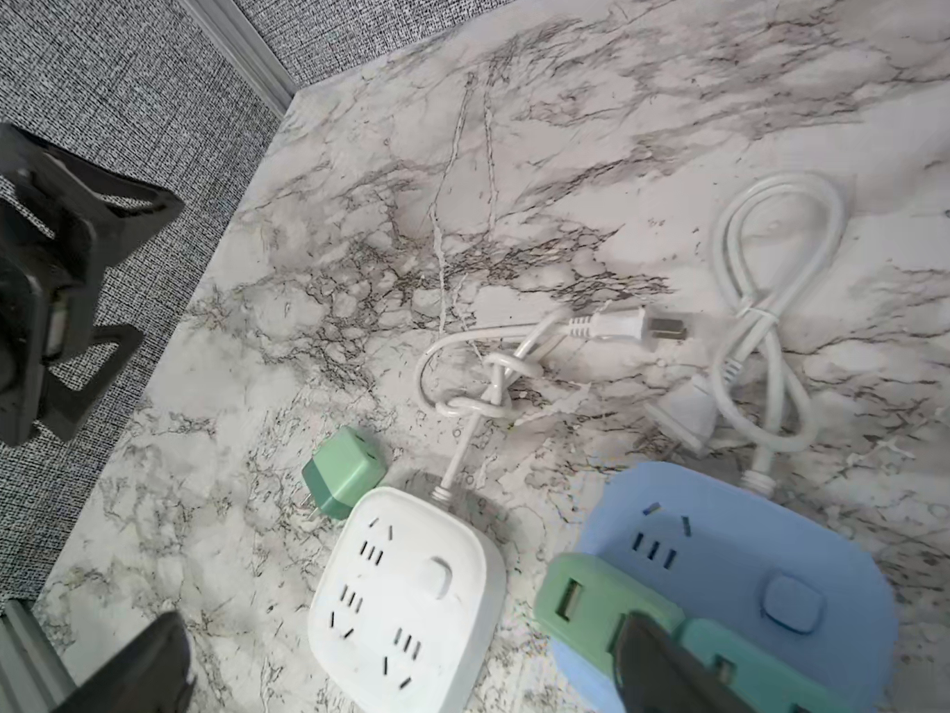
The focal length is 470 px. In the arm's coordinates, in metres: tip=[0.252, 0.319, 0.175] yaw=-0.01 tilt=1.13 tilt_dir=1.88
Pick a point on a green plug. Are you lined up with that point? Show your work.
Green plug: at (341, 479)
Where the gripper would land if lowered vertically: (590, 673)
Offset right in the picture: about -0.143 m
Offset up in the picture: about 0.107 m
Picture right, in the arm's axes = (cos(yaw), sin(yaw)) = (cos(-0.01), sin(-0.01)) = (1.000, -0.010)
Picture up, in the arm's axes = (-sin(yaw), cos(yaw)) = (0.010, 1.000)
Move = offset right * picture right + offset up * picture up = -0.143 * (1.000, -0.010) + 0.107 * (0.010, 1.000) = (-0.142, 0.108) m
New position = tip + move = (0.252, 0.319) + (-0.142, 0.108) = (0.110, 0.427) m
Distance to move = sqrt((-0.142)^2 + 0.108^2) = 0.178 m
Lined up (within 0.02 m)? 0.178 >= 0.02, so no
